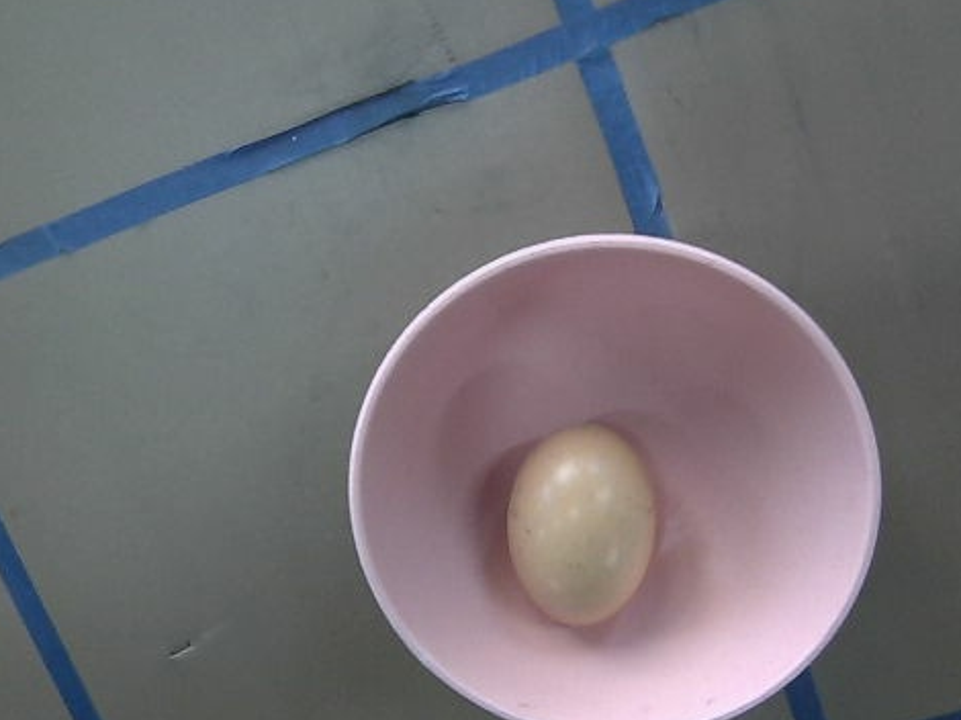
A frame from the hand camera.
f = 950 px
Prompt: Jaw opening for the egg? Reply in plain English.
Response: Somewhere near 4.2 cm.

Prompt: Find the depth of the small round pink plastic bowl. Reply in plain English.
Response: 27.4 cm.

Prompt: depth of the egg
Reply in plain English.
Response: It's roughly 26.2 cm from the lens.

